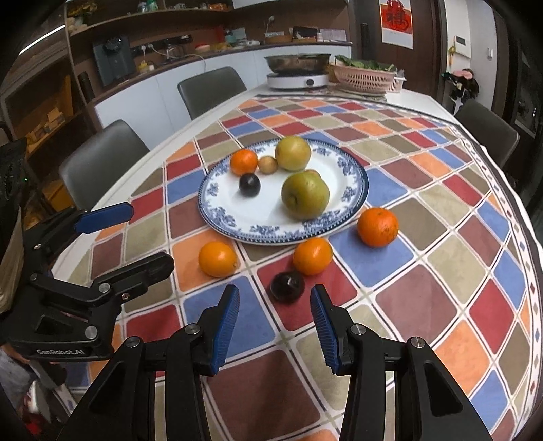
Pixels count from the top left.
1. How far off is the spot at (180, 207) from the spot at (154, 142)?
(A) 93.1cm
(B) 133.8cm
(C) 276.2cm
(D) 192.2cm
(A)
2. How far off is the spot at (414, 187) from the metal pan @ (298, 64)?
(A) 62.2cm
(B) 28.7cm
(A)
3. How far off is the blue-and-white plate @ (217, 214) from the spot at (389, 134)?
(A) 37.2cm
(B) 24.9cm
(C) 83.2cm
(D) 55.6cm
(A)
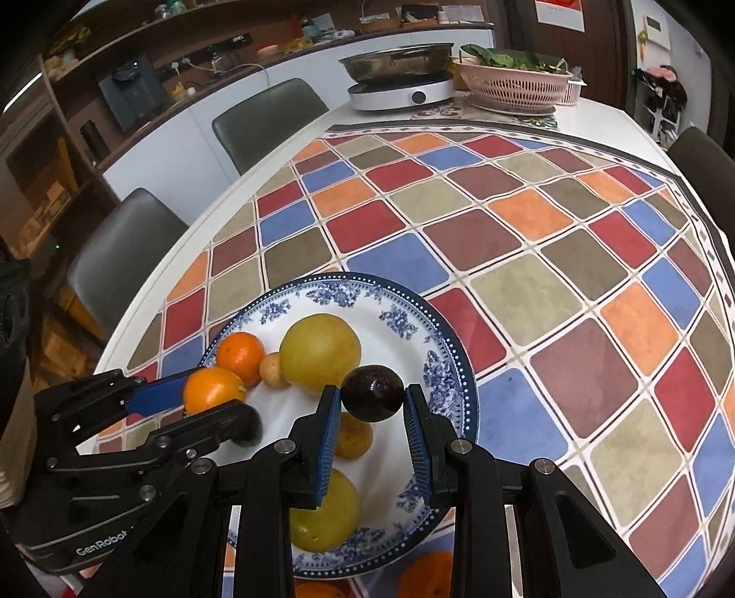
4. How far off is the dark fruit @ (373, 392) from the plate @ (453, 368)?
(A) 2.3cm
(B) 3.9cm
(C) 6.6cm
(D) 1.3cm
(C)
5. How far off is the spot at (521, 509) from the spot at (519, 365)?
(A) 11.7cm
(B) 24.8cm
(A)
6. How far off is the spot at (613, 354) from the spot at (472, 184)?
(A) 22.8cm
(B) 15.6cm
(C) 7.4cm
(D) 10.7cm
(A)
